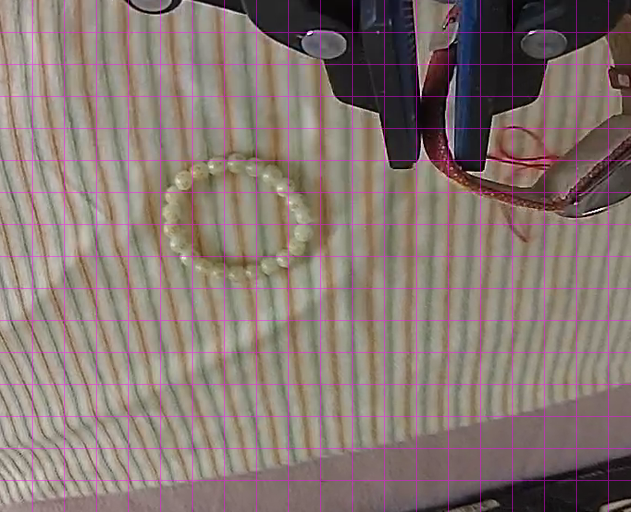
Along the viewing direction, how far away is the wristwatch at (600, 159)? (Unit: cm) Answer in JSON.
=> {"value_cm": 11.6}
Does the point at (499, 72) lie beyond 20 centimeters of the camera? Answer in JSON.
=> {"value": false}
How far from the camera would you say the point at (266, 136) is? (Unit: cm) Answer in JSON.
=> {"value_cm": 22.1}
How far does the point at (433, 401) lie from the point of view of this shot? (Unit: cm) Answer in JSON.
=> {"value_cm": 29.2}
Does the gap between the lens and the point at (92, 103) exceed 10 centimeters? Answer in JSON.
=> {"value": true}
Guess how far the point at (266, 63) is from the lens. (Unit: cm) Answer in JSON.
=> {"value_cm": 20.7}
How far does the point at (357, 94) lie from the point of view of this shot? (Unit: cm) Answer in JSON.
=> {"value_cm": 9.7}
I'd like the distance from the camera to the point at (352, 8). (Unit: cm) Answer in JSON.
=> {"value_cm": 7.9}
